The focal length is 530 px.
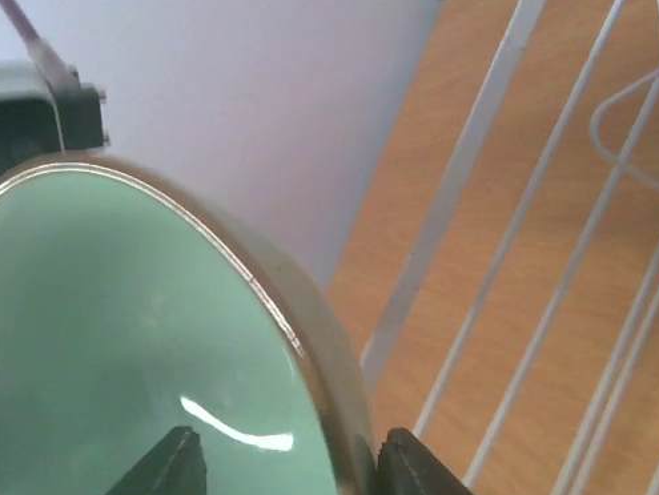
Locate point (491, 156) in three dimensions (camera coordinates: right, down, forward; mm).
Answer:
(127, -71, 425)

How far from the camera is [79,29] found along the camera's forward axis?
619 mm

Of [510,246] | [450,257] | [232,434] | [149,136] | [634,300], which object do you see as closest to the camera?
[232,434]

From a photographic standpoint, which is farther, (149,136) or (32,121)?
(149,136)

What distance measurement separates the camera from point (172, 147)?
0.66 metres

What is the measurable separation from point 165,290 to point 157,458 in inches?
2.26

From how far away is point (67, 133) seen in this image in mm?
178

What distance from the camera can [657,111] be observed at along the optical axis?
0.951 ft

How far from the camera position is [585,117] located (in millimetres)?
341

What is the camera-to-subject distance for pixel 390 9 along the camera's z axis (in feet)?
2.37

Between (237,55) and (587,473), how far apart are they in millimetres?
604

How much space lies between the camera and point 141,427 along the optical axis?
0.462 feet

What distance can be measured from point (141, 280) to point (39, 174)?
0.113ft

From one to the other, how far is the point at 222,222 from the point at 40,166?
46 millimetres

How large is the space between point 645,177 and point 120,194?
0.841 feet

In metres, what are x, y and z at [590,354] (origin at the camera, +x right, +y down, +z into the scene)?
(0.128, 0.053, 0.265)

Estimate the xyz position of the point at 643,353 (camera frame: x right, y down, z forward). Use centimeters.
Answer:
(13.8, 4.7, 23.9)

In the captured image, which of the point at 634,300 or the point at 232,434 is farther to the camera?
the point at 634,300

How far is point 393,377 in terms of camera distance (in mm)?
429

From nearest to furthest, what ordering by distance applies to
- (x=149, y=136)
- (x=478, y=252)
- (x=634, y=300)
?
(x=634, y=300) → (x=478, y=252) → (x=149, y=136)

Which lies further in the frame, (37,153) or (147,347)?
(37,153)

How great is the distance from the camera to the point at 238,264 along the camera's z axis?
0.08m

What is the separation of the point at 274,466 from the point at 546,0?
17.65 inches
